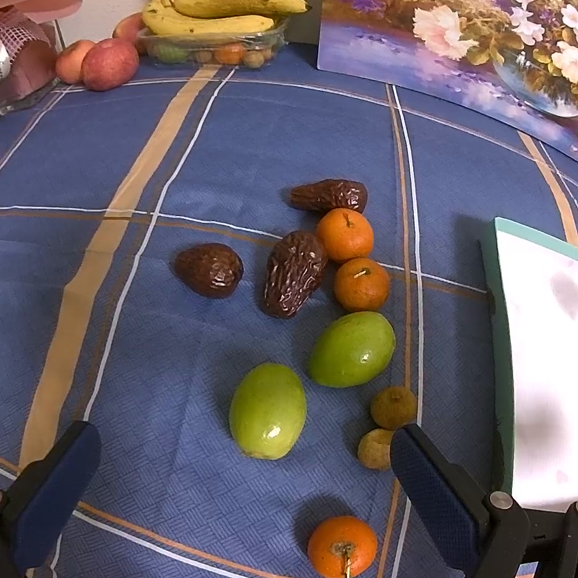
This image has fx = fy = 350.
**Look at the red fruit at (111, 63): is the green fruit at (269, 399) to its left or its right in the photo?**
right

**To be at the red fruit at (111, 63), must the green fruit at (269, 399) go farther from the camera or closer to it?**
farther

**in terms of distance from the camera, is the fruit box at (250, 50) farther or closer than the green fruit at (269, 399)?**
farther

